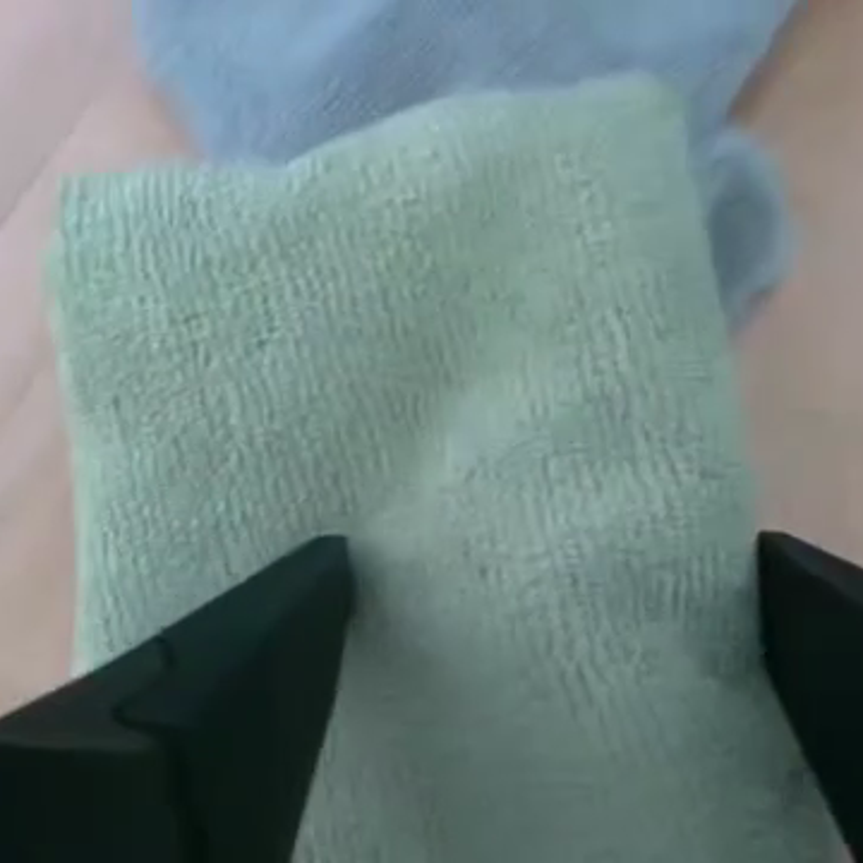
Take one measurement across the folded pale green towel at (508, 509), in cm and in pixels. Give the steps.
Actual size ~ 9.4 cm
Edge pixels: (79, 601), (741, 460)
Size in pixels = sqrt((741 - 79)**2 + (601 - 460)**2) = 677 px
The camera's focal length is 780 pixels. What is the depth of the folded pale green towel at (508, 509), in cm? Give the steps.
Depth = focal length * actual size / size in pixels = 780 * 9.4 / 677 = 10.8 cm
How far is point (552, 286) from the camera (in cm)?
11.1
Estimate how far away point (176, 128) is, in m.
0.196
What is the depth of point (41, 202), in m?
0.191
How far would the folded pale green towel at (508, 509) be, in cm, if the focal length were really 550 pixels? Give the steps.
Depth = focal length * actual size / size in pixels = 550 * 9.4 / 677 = 7.6 cm
